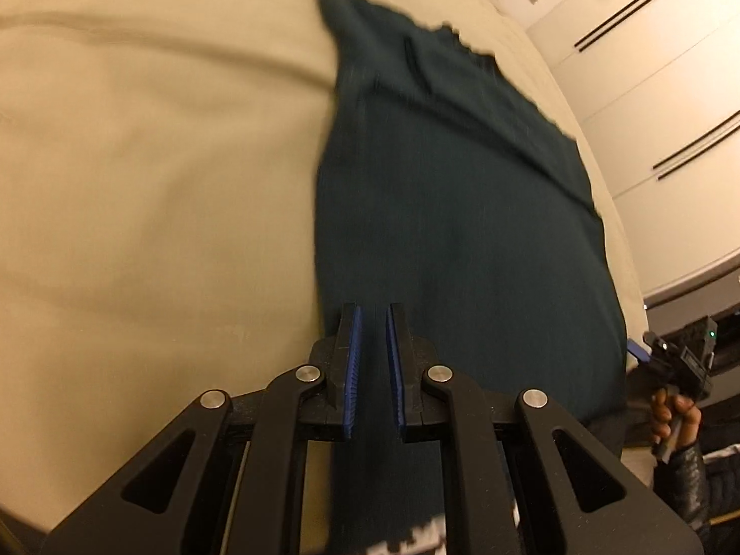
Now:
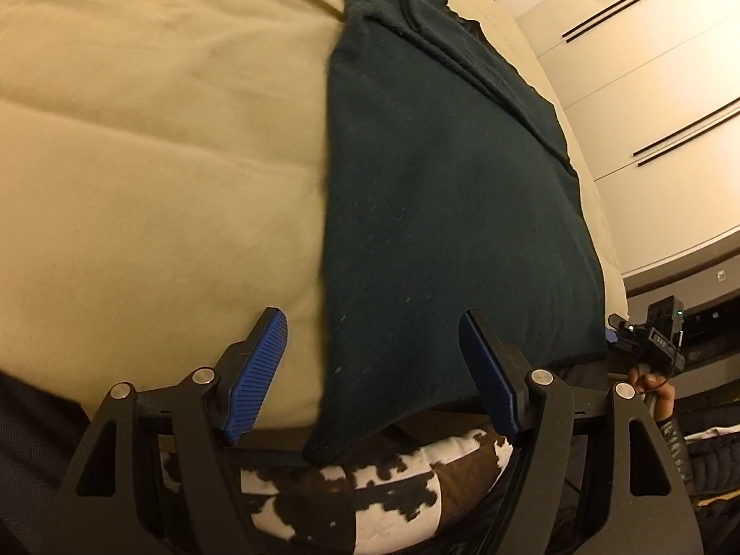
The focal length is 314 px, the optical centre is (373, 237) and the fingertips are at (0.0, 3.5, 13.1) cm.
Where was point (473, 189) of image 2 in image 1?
[492, 302]
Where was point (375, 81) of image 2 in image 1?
[375, 188]
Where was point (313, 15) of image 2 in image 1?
[298, 98]
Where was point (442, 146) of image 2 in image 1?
[457, 259]
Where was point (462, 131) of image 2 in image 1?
[480, 224]
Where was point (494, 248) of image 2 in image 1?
[510, 364]
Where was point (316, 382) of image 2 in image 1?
[321, 537]
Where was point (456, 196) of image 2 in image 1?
[472, 321]
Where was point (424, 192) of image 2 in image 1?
[435, 334]
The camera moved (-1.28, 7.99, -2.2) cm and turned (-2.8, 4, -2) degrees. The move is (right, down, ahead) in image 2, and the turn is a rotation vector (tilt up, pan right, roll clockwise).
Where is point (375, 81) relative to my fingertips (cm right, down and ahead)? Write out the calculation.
Match in image 1: (375, 188)
Lens distortion: too large to triangulate
Depth ≈ 22.1 cm
Right of the camera ≈ 0.2 cm
Down from the camera ≈ -12.0 cm
From the fingertips = (right, down, depth) - fingertips = (0.2, -12.0, 22.1) - (0.0, 3.5, 13.1) = (0.2, -15.5, 9.0) cm
Between the fingers? no
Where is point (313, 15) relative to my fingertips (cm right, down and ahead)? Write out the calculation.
Match in image 1: (298, 98)
Lens distortion: too large to triangulate
Depth ≈ 22.0 cm
Right of the camera ≈ -5.2 cm
Down from the camera ≈ -19.3 cm
From the fingertips = (right, down, depth) - fingertips = (-5.2, -19.3, 22.0) - (0.0, 3.5, 13.1) = (-5.2, -22.8, 8.9) cm
Between the fingers? no
